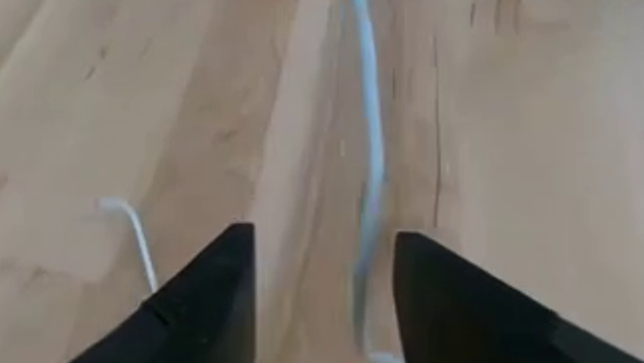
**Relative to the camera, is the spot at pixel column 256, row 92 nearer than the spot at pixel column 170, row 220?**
no

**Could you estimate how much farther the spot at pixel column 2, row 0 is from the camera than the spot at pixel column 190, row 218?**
roughly 6.1 centimetres

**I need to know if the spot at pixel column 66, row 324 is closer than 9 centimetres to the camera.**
no

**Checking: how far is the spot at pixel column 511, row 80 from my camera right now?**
roughly 33.8 centimetres

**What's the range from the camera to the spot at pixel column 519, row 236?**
roughly 27.7 centimetres

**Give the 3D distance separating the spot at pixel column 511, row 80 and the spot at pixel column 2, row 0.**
roughly 26.6 centimetres

